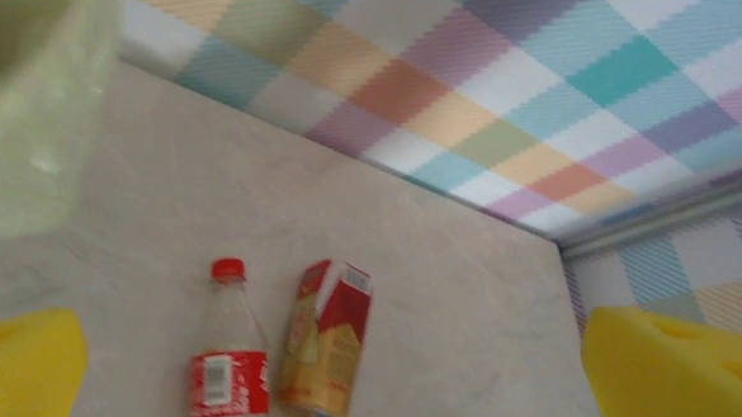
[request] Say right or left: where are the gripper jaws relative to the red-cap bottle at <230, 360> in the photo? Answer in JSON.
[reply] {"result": "right"}
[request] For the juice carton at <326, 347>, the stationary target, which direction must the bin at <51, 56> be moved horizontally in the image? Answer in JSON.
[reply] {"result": "right"}
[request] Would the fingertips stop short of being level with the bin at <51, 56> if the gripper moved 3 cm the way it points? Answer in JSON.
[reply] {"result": true}
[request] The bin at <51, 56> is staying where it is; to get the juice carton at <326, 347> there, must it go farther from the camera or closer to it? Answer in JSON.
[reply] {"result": "closer"}
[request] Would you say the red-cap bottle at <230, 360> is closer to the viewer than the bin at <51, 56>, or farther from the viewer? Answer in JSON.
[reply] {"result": "farther"}
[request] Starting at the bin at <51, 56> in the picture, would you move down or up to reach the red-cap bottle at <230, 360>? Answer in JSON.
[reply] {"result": "down"}
